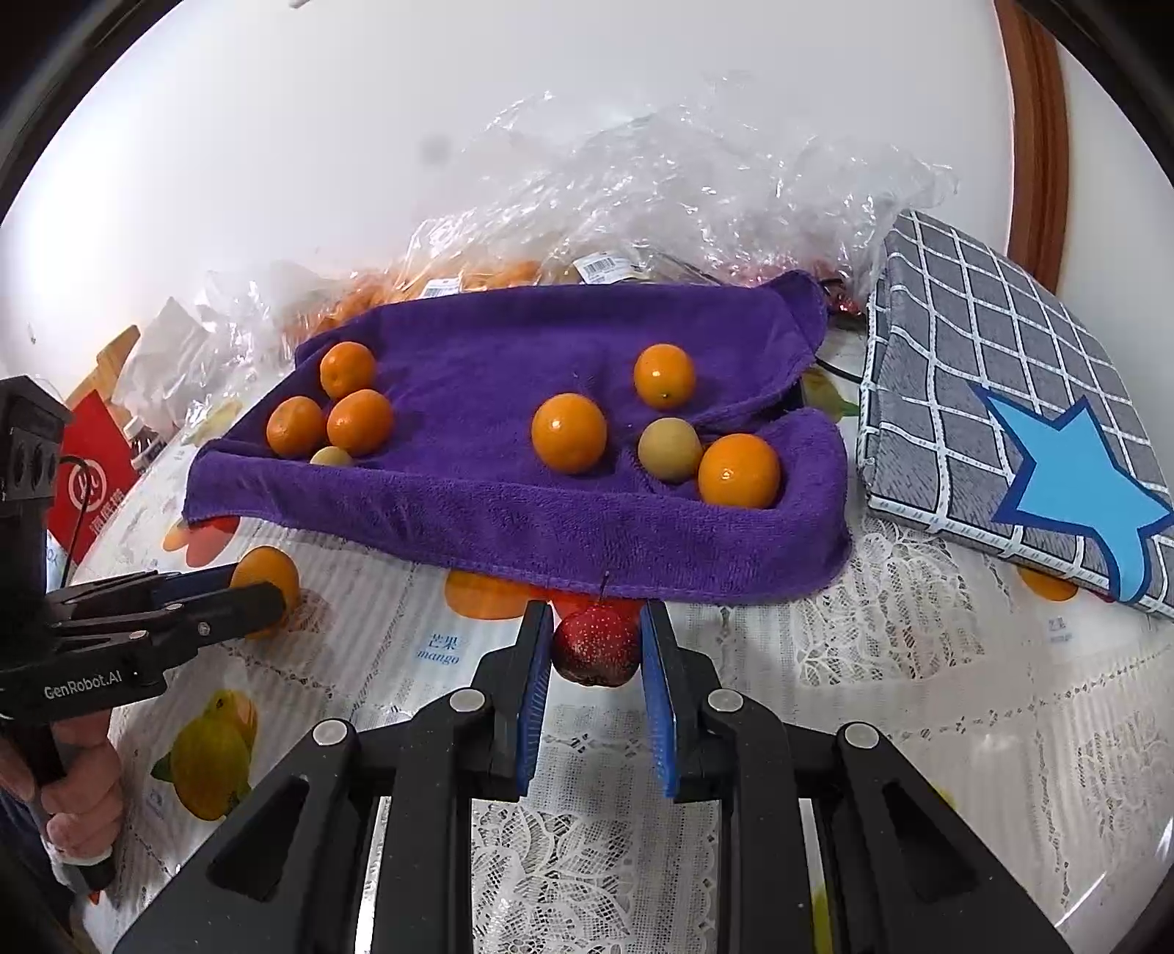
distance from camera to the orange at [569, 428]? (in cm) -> around 18 centimetres
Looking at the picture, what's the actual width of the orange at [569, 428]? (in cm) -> around 3 centimetres
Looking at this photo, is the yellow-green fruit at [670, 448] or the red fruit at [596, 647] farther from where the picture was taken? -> the yellow-green fruit
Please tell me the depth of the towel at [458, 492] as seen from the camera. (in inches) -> around 6 inches
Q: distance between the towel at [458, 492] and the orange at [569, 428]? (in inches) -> around 2 inches
